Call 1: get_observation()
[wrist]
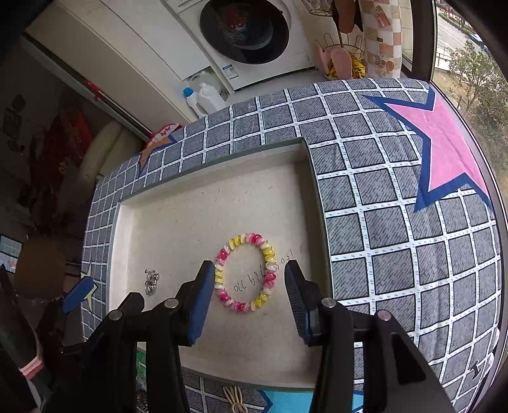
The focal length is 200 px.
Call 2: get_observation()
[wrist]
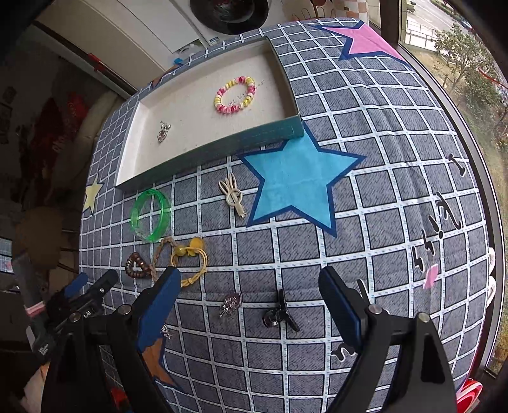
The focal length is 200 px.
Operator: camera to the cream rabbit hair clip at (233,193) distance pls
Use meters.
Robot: Roughly 0.212m.
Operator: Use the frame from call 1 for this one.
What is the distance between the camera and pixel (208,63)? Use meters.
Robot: Its depth is about 0.944m.
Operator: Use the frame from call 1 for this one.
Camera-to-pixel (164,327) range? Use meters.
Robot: About 0.061m from the camera.
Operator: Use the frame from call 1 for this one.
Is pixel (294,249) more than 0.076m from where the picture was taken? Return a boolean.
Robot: true
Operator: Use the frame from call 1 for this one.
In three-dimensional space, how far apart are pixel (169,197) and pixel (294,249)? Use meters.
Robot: Somewhere around 0.183m.
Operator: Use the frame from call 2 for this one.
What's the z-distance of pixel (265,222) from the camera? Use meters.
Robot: Pixel (265,222) sits about 0.195m away.
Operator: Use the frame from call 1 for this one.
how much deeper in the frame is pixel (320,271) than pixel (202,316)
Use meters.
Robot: It's 0.069m farther away.
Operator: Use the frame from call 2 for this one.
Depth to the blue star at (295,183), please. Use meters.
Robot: Close to 0.191m.
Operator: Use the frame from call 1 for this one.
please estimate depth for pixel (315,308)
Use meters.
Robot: About 0.073m.
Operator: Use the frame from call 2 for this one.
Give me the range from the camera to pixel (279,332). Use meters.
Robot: 0.166m.
